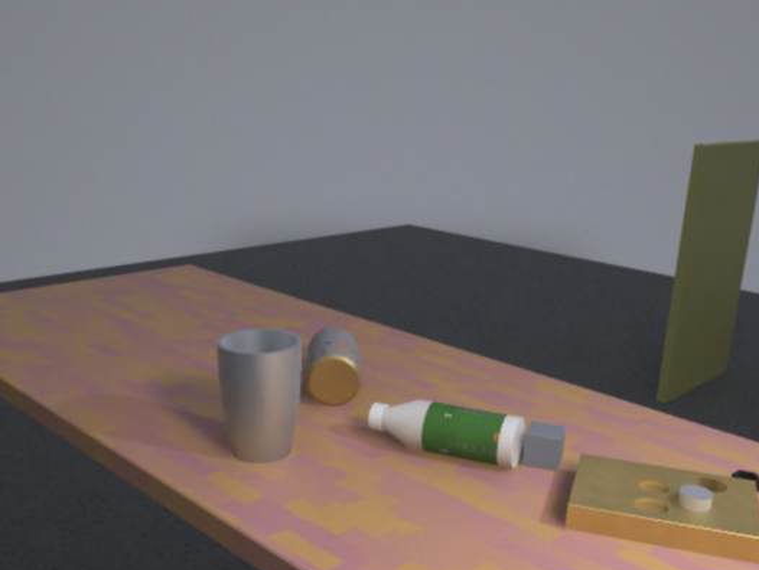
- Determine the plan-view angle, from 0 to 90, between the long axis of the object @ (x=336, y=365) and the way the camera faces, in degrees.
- 4 deg.
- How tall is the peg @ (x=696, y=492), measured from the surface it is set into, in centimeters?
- 1.2 cm.
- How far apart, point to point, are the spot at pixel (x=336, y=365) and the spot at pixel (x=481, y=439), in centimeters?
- 22.5 cm.
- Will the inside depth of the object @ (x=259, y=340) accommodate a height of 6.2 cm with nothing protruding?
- Yes.
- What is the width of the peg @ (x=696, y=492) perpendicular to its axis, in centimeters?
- 2.8 cm.
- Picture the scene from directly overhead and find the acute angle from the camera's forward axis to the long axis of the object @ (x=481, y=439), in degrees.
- 68 deg.
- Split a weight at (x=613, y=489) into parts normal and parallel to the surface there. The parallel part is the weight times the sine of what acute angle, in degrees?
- 0 deg.
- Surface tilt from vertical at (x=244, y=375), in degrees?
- 2 deg.
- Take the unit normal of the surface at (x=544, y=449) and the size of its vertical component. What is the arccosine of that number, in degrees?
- 90 deg.
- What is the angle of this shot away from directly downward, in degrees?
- 76 deg.
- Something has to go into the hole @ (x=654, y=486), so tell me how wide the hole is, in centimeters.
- 2.7 cm.
